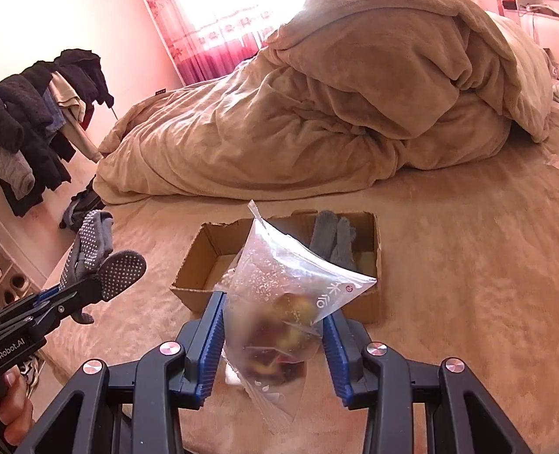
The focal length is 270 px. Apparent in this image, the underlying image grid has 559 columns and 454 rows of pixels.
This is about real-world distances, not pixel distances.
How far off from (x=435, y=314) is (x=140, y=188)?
0.756m

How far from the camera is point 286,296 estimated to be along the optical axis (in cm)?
9.8

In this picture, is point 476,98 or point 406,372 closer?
point 406,372

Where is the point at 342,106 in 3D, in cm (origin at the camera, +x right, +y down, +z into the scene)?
(10.6, -20.0, 41.0)

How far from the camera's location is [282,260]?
106 millimetres

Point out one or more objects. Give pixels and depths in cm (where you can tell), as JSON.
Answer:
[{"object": "open cardboard box", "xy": [368, 304], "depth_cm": 25.0}, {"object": "rack", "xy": [36, 125]}]

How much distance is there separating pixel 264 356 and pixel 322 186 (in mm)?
420

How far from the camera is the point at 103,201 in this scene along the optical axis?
0.830m

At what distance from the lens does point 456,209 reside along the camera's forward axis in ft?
1.181

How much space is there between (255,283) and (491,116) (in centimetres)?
56.0

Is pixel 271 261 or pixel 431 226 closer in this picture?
pixel 271 261

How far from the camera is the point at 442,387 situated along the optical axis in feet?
0.195

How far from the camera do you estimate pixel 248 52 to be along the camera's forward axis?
2318 millimetres

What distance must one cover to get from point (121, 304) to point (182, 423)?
0.260m

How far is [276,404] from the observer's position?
10.7 centimetres

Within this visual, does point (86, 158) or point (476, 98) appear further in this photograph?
point (86, 158)

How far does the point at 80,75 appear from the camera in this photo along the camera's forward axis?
4.012 ft

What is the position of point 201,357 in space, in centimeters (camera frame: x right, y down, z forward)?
(-2.4, 4.1, 7.6)
